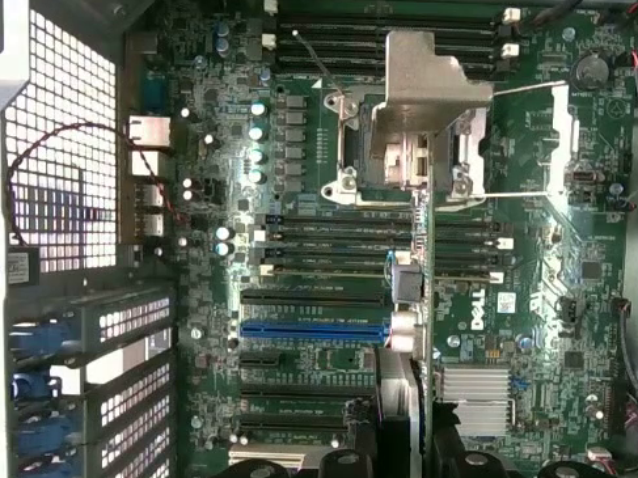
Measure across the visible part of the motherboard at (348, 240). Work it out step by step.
Real size ≈ 28.8 cm
Edge pixels: (169, 240), (624, 240)
Size in pixels = 624 - 169 = 455 px
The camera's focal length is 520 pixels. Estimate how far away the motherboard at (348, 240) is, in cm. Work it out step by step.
Depth = focal length * real size / size in pixels = 520 * 28.8 / 455 = 32.9 cm
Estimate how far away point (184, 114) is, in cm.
31.1
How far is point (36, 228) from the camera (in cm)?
21.7
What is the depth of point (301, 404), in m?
0.333
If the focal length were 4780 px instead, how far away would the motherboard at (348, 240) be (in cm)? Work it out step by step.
Depth = focal length * real size / size in pixels = 4780 * 28.8 / 455 = 302.6 cm
